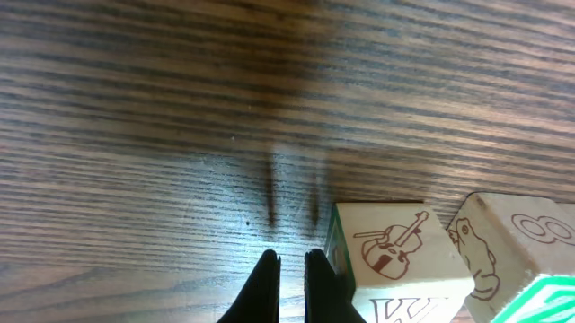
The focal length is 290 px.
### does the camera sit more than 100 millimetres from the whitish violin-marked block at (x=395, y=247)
No

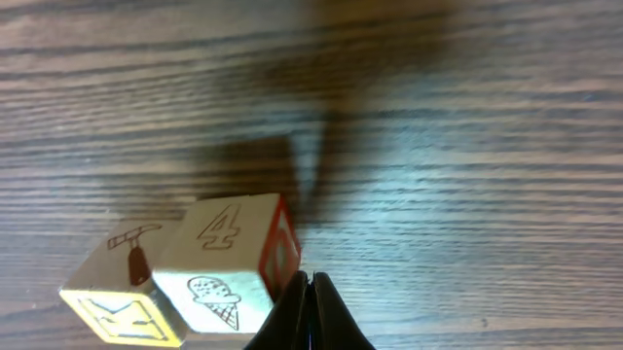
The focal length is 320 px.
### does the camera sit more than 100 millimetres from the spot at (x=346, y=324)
No

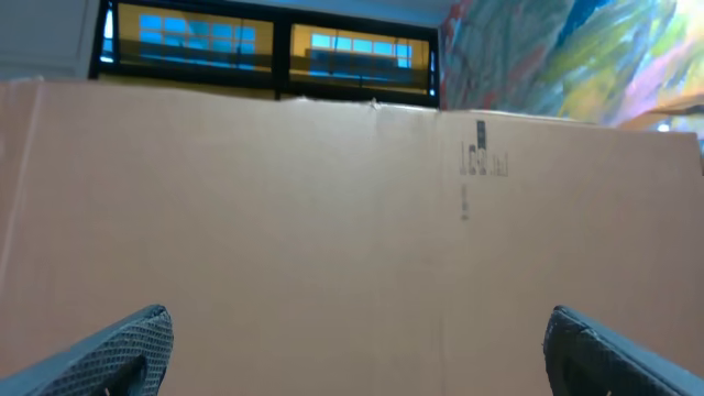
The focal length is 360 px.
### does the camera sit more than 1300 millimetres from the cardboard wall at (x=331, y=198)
No

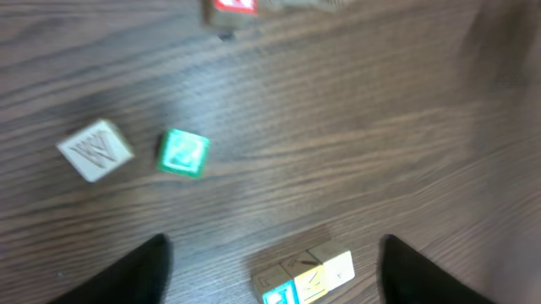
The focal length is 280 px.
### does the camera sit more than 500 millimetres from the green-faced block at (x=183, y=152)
No

